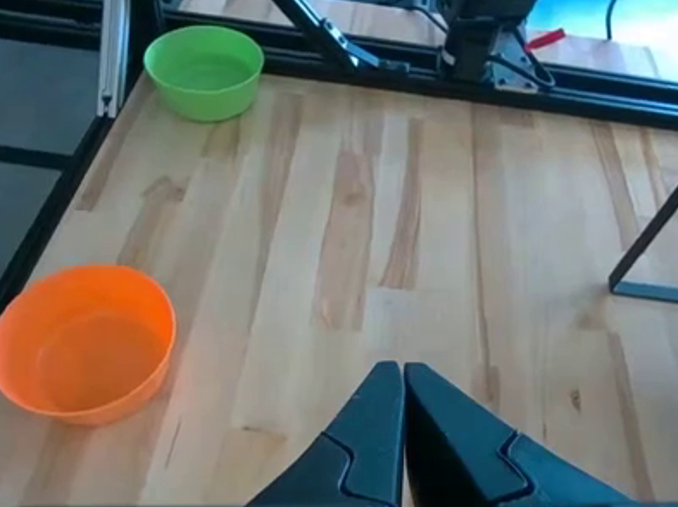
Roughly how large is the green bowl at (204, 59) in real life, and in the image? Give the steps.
Real size ≈ 11.6 cm
Edge pixels: (149, 74), (259, 74)
Apparent size = 259 − 149 = 110 px
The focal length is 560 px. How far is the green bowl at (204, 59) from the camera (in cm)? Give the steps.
Distance = focal length × real size / apparent size = 560 × 11.6 / 110 = 59.1 cm
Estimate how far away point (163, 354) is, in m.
0.417
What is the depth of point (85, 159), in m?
0.535
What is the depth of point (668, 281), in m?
0.520
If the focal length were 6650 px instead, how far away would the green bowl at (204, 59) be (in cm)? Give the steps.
Distance = focal length × real size / apparent size = 6650 × 11.6 / 110 = 701.3 cm
